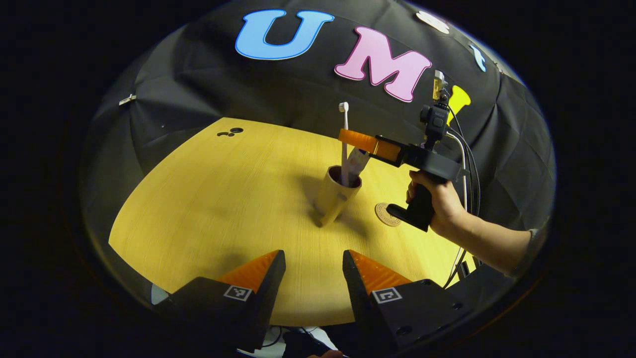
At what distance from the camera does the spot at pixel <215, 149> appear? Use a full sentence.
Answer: From the lens, the spot at pixel <215, 149> is about 0.403 m away.
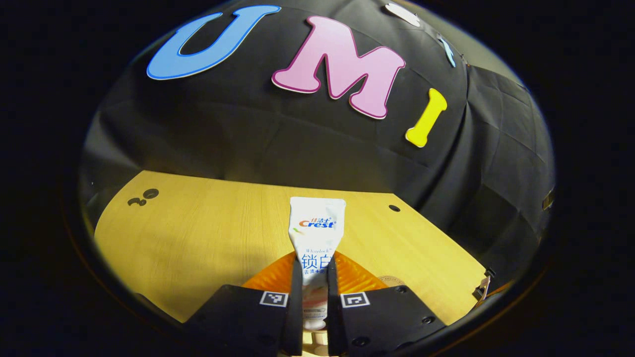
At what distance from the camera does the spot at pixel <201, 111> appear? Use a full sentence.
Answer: From the lens, the spot at pixel <201, 111> is about 0.266 m away.
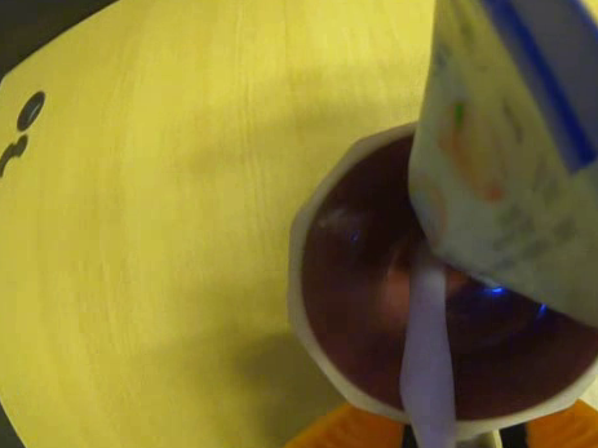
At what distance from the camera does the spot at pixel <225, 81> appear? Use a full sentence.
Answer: From the lens, the spot at pixel <225, 81> is about 0.299 m away.
